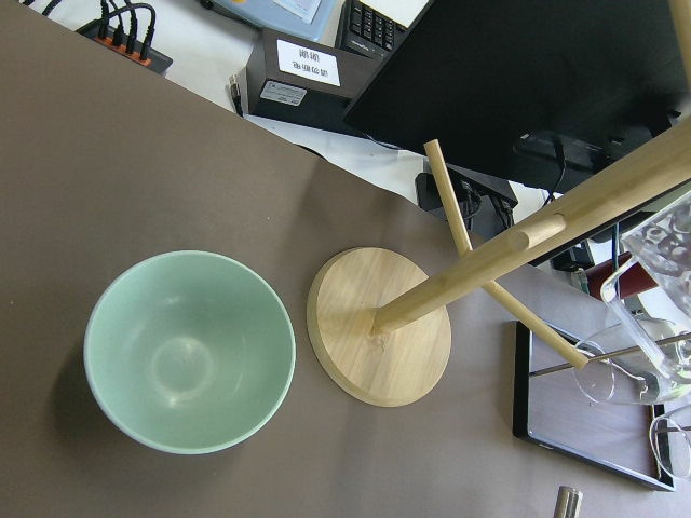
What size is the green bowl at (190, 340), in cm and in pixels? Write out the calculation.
Real size ≈ 13.2 cm
Opposite edges: (84, 352), (294, 352)
Size in pixels = 294 - 84 = 210 px
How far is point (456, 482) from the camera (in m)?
0.44
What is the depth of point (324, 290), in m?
0.44
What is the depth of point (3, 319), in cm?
33.0
